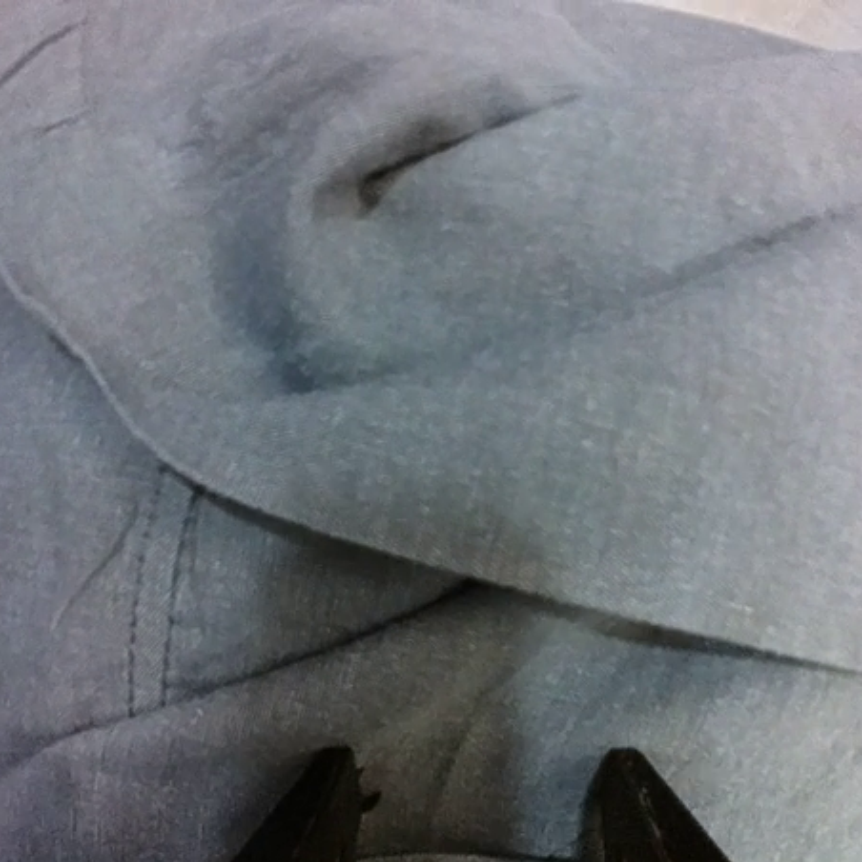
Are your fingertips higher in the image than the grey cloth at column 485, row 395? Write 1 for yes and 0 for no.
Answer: 0
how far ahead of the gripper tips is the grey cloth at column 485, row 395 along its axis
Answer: 3.4 centimeters
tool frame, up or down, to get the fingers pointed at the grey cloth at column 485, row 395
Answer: up
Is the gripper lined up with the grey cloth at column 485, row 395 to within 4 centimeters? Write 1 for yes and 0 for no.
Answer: 0
